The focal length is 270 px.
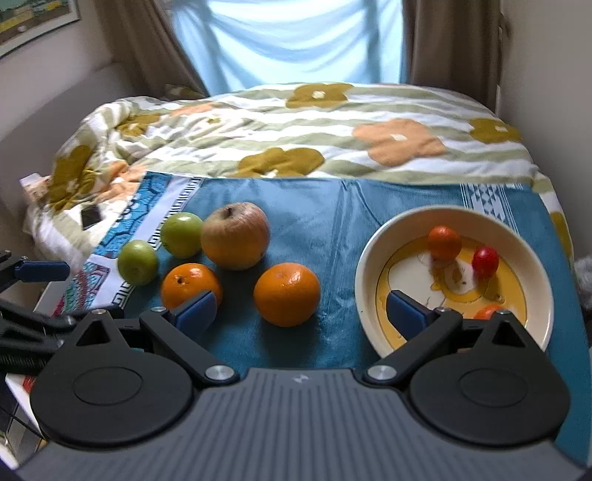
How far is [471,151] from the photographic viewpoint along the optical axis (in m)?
0.712

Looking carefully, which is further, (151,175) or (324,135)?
(324,135)

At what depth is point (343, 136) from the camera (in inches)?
32.62

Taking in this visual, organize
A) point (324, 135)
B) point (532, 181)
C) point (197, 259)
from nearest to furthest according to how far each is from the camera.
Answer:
point (197, 259)
point (532, 181)
point (324, 135)

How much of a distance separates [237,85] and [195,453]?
5.935 feet

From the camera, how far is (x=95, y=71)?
114.3 centimetres

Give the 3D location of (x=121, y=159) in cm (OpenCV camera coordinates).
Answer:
(-73.7, -28.0, 95.3)

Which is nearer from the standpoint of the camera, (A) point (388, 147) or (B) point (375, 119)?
(A) point (388, 147)

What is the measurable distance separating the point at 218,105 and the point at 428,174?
0.939 metres

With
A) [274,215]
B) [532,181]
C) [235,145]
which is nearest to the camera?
[274,215]

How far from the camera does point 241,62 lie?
4.693 feet

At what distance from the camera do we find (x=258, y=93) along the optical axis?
1197 millimetres

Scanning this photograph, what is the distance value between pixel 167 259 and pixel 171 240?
1.74 inches

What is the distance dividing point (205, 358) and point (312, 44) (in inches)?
64.13

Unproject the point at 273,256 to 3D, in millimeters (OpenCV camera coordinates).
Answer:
(-29, 33, 307)

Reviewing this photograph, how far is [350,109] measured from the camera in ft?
3.200

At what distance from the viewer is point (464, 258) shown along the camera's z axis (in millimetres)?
257

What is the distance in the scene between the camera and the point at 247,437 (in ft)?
0.124

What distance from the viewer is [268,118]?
102.9cm

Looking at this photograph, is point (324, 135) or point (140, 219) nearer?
point (140, 219)

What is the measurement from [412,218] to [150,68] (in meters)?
1.869

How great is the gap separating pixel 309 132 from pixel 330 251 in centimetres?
66.5

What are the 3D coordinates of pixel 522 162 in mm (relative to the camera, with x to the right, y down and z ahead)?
(657, -191, 598)
